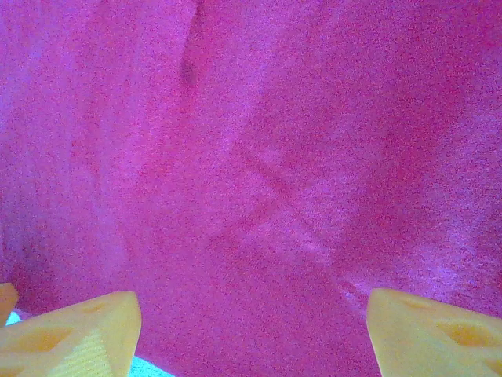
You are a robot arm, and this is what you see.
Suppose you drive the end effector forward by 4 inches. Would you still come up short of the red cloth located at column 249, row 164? no
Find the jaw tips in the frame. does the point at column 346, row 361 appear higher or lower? lower
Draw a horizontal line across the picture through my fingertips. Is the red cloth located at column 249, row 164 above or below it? above
